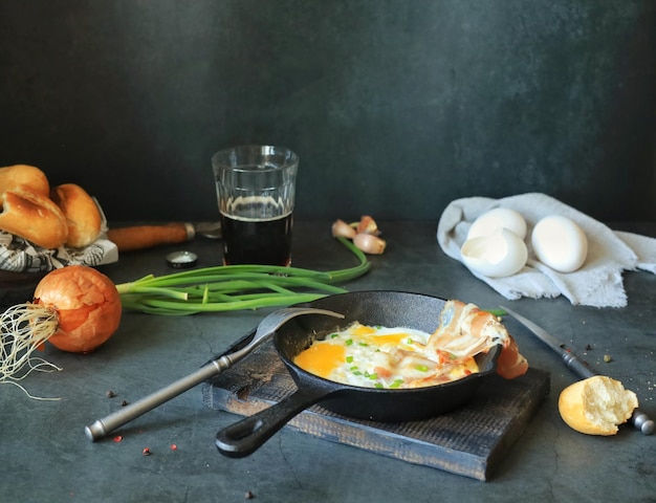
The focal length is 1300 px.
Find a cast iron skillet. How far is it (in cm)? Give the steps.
Location: (354, 394)
Endpoints: (216, 436), (499, 346)
Apparent size = √((499 - 216)² + (436 - 346)²) = 297 px
Physical size ≈ 20.5 cm
Depth = focal length · physical size / apparent size = 1300 · 20.5 / 297 = 89.7 cm
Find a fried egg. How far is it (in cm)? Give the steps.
Location: (379, 359)
Endpoints: (300, 353), (476, 366)
Apparent size = √((476 - 300)² + (366 - 353)²) = 176 px
Physical size ≈ 13.0 cm
Depth = focal length · physical size / apparent size = 1300 · 13.0 / 176 = 96.0 cm
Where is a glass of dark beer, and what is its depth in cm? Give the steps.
Location: (256, 202)
Endpoints: (254, 145), (258, 263)
Apparent size = √((258 - 254)² + (263 - 145)²) = 118 px
Physical size ≈ 11.1 cm
Depth = focal length · physical size / apparent size = 1300 · 11.1 / 118 = 122.3 cm
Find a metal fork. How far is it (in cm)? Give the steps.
Location: (199, 374)
Endpoints: (88, 437), (333, 311)
Apparent size = √((333 - 88)² + (437 - 311)²) = 276 px
Physical size ≈ 19.9 cm
Depth = focal length · physical size / apparent size = 1300 · 19.9 / 276 = 93.7 cm
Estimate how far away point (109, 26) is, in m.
1.314
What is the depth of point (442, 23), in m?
1.333
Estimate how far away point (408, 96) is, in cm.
136.3
